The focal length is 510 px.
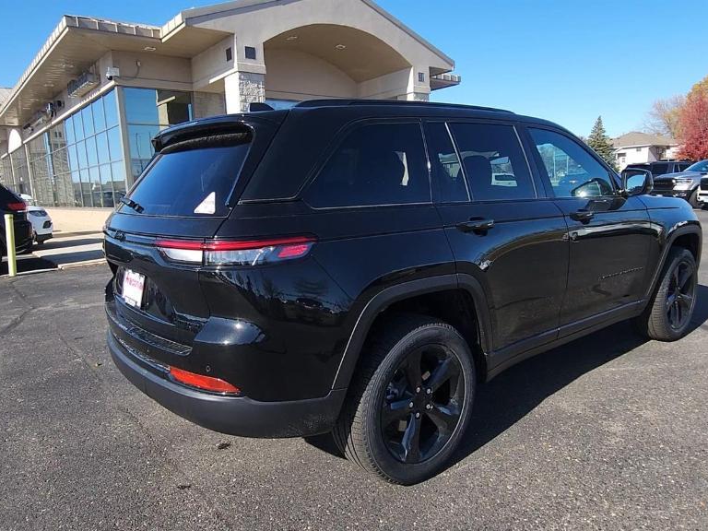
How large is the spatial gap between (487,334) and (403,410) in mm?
671

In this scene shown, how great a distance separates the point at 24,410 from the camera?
3351mm

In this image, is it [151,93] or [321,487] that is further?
[151,93]

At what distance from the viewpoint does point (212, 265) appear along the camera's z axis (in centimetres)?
205

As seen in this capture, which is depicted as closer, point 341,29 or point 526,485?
point 526,485

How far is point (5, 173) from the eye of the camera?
38.8 meters

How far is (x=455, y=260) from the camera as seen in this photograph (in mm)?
2602

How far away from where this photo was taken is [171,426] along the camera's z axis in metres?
3.11

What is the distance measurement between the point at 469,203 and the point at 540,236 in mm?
573

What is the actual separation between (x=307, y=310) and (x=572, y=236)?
202 centimetres

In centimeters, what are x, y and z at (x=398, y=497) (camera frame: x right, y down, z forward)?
(21, 110, 245)

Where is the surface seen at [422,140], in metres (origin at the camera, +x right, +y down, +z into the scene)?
(0.37, -0.67, 2.77)

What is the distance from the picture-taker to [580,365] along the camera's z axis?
161 inches

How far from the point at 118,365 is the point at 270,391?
109 cm

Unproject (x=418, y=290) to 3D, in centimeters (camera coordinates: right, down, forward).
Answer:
(30, 12, 243)

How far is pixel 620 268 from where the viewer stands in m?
3.77

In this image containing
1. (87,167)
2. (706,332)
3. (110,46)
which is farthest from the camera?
(87,167)

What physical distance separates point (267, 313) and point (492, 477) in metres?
1.46

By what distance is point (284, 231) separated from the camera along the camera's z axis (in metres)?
2.10

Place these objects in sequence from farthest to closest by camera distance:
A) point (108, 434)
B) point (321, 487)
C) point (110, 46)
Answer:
point (110, 46), point (108, 434), point (321, 487)

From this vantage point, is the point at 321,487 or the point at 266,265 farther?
the point at 321,487

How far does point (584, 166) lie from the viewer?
380 centimetres

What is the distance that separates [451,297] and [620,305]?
1867 mm
